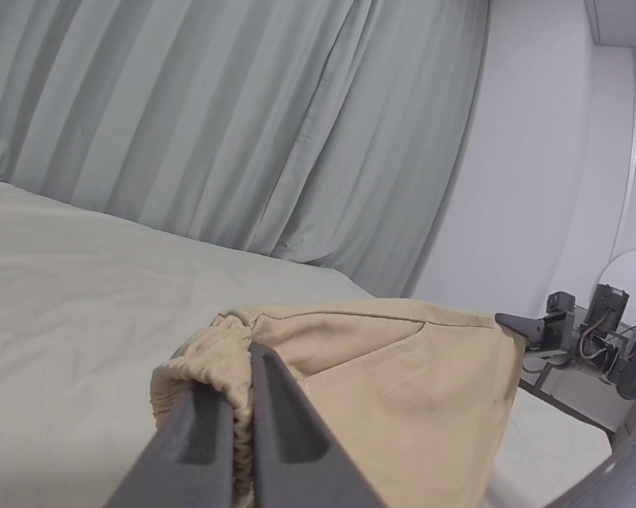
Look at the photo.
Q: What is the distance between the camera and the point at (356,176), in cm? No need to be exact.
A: 152 centimeters from the camera.
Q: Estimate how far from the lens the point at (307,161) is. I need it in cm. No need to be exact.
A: It's 128 centimeters away.
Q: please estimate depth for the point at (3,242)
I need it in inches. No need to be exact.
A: 15 inches or so.
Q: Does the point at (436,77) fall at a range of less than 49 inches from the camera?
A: nope
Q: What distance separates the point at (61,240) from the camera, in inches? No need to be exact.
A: Roughly 20 inches.
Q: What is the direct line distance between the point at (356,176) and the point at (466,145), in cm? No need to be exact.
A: They're about 110 centimeters apart.
